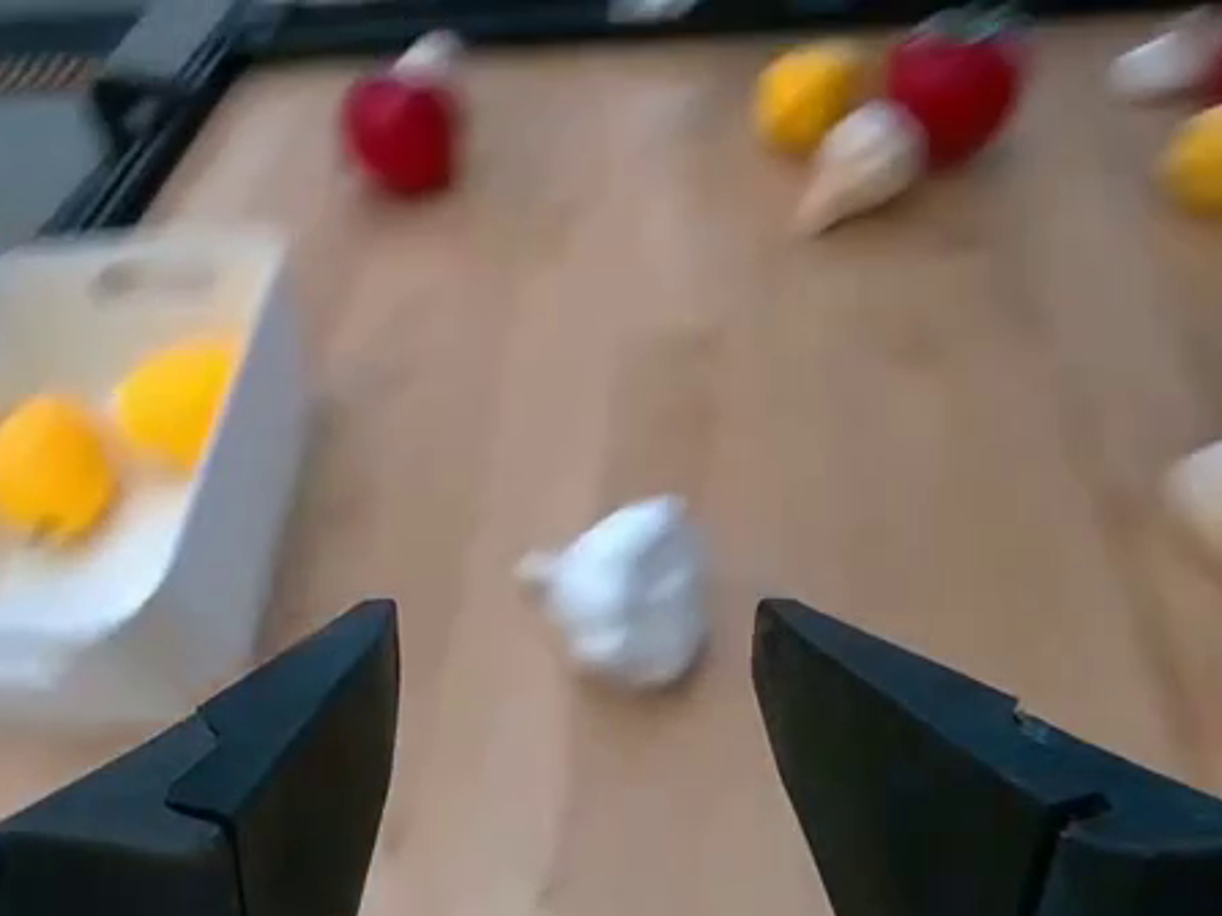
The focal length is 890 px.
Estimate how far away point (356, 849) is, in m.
0.088
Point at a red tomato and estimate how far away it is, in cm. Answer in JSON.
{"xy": [958, 58], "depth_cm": 42.8}
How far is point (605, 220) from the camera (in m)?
0.476
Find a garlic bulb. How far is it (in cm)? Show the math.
Position in the image: (870, 149)
Opposite edges: (827, 134), (880, 204)
Apparent size = sqrt((880 - 827)**2 + (204 - 134)**2) = 88 px
Real size ~ 4.3 cm
Depth = focal length * real size / apparent size = 890 * 4.3 / 88 = 43.5 cm
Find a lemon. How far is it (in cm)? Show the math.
Position in the image: (45, 468)
Opposite edges: (0, 423), (96, 520)
Apparent size = sqrt((96 - 0)**2 + (520 - 423)**2) = 136 px
Real size ~ 5.4 cm
Depth = focal length * real size / apparent size = 890 * 5.4 / 136 = 35.3 cm
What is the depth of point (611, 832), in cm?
27.7
